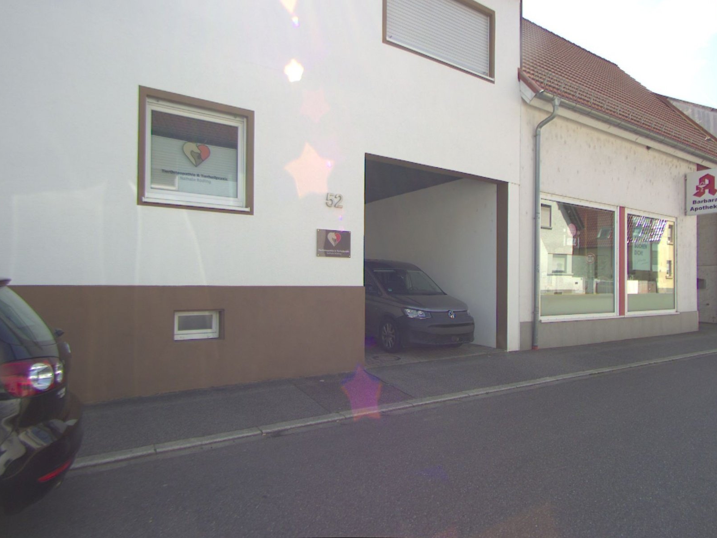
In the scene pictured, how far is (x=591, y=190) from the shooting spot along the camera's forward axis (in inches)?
431

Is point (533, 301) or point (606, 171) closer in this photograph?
point (533, 301)

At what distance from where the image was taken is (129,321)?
17.2 ft

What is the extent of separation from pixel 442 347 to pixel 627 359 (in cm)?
362

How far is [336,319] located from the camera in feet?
22.2

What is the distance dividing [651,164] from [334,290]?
36.0 ft

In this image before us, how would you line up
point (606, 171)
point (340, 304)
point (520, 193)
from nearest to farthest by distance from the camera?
point (340, 304)
point (520, 193)
point (606, 171)

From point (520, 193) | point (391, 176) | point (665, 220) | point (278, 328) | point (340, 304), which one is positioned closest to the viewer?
point (278, 328)

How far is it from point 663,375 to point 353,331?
5081 mm

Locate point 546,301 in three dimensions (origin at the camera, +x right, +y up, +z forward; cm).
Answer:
(430, -71, 1017)

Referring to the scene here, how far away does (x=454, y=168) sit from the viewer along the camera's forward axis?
27.7 ft

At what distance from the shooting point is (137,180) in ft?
17.5

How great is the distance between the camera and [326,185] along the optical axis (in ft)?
22.2

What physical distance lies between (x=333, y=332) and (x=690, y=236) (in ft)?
43.5

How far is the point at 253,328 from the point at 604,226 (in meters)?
9.97

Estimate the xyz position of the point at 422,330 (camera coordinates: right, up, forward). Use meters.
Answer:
(1.16, -1.08, 8.04)

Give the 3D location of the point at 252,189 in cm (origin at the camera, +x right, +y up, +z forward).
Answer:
(-148, 105, 613)

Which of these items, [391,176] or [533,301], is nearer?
[533,301]

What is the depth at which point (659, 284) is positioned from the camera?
13.4 metres

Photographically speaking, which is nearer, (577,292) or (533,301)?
(533,301)

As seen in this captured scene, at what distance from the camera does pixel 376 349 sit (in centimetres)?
842

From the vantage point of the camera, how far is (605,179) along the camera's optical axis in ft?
37.2

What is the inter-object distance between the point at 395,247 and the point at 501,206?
12.2 feet
